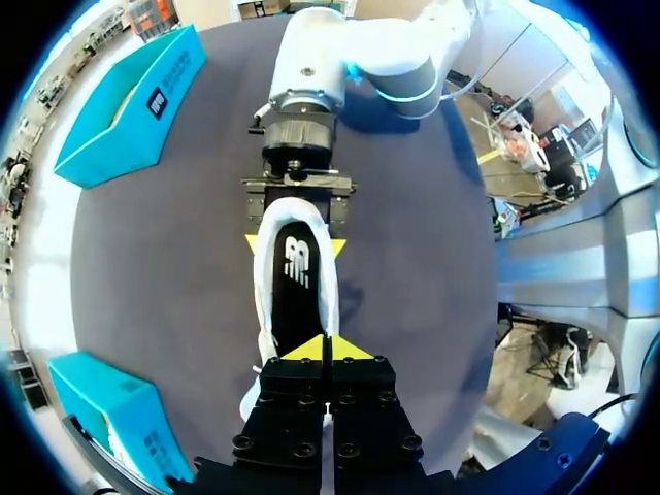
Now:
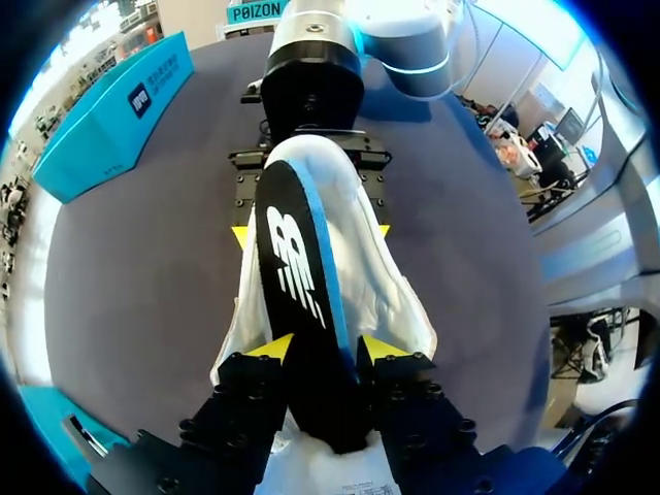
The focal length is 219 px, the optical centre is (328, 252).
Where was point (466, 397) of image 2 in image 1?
[403, 365]
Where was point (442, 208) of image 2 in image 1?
[406, 218]
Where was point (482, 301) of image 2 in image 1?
[426, 295]
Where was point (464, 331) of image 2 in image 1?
[406, 315]
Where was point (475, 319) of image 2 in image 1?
[417, 307]
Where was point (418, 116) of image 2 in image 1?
[405, 126]
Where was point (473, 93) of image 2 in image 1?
[491, 81]
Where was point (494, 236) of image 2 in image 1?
[451, 244]
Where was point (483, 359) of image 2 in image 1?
[420, 339]
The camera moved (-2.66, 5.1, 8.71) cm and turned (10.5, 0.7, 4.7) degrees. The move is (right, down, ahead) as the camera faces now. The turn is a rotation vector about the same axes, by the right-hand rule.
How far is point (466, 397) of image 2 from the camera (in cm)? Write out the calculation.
In image 1: (403, 365)
Lens distortion: too large to triangulate
Estimated depth ≈ 16.7 cm
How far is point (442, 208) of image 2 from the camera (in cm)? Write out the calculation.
In image 1: (406, 218)
Lens distortion: too large to triangulate
Estimated depth ≈ 23.8 cm
